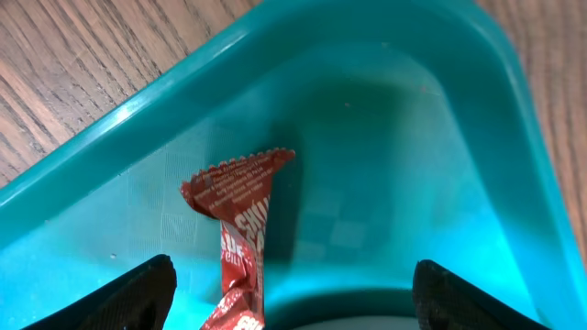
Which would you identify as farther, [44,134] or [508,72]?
[44,134]

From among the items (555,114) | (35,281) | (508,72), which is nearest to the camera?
(508,72)

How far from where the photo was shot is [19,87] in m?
0.09

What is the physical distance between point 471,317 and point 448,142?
0.174 ft

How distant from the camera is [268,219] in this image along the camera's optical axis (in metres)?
0.11

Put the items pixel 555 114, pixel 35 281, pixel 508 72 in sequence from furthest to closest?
pixel 35 281, pixel 555 114, pixel 508 72

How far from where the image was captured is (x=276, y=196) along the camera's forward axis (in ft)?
0.35

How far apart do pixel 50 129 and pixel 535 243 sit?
0.566 feet

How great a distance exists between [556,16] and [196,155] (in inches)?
4.57

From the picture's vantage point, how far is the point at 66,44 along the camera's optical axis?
0.292 ft

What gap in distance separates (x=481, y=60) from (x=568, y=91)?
0.133 feet

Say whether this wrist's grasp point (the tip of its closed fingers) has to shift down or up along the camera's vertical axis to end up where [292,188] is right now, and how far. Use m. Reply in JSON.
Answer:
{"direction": "up", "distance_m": 0.026}

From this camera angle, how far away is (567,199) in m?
0.11

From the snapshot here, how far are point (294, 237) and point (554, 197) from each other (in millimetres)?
84

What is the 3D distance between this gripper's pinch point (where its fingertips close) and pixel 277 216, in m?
0.02

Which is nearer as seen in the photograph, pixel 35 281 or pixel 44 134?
pixel 44 134

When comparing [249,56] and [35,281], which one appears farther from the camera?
[35,281]

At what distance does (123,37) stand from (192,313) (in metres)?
0.11

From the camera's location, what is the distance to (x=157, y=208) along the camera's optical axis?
109mm

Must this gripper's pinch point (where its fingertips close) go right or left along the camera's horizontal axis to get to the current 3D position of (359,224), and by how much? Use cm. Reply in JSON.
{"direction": "right", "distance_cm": 2.5}

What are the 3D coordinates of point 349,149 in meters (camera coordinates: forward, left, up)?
(0.099, -0.018, 0.005)

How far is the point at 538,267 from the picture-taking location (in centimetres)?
11.0

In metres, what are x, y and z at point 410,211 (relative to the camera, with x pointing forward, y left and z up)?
(0.108, -0.042, -0.017)

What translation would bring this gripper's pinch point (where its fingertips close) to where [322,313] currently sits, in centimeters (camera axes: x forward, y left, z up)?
(3.3, -1.3, -3.0)

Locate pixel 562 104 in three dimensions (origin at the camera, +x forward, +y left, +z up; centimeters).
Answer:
(9.5, -8.7, 2.0)

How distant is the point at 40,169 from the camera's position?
0.290 ft

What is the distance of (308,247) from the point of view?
115 millimetres
